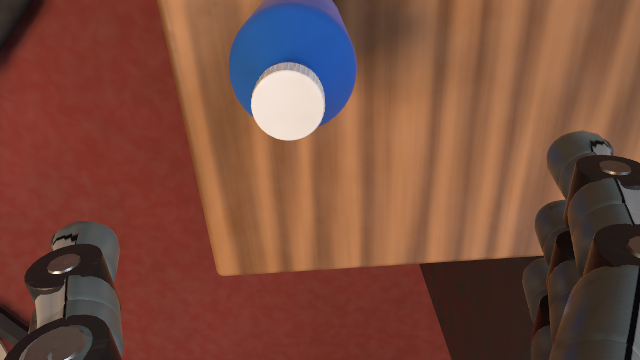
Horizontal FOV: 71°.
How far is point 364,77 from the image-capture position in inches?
16.98

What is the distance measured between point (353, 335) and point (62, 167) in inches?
45.09

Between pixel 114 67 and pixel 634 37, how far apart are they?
116.1 cm

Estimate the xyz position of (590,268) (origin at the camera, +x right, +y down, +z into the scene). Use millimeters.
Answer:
(41, 14, 68)

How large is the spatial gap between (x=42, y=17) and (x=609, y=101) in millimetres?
1255

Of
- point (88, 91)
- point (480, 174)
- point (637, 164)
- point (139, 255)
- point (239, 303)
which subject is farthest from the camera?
point (239, 303)

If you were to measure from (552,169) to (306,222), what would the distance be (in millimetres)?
413

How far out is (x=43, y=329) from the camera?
0.083 meters

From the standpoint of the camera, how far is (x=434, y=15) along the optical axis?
0.406 m

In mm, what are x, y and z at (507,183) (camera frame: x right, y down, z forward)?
(206, 4, 489)

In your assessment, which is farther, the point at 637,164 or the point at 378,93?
the point at 378,93

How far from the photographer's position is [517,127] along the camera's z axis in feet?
1.504

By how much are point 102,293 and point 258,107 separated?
5.28 inches

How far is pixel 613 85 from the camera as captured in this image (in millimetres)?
440

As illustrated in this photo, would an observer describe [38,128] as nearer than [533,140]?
No

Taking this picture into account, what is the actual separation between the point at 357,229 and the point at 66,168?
1148 millimetres

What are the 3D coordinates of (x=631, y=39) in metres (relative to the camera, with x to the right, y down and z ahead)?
(0.293, -0.132, 0.419)

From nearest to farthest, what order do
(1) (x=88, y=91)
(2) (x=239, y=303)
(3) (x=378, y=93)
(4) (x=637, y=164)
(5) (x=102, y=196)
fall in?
1. (4) (x=637, y=164)
2. (3) (x=378, y=93)
3. (1) (x=88, y=91)
4. (5) (x=102, y=196)
5. (2) (x=239, y=303)

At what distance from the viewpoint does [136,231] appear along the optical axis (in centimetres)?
144.1

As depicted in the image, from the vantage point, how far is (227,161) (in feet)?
1.544

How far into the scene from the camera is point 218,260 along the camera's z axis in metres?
0.532

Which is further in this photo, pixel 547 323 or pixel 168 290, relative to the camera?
pixel 168 290

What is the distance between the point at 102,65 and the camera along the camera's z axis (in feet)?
3.908
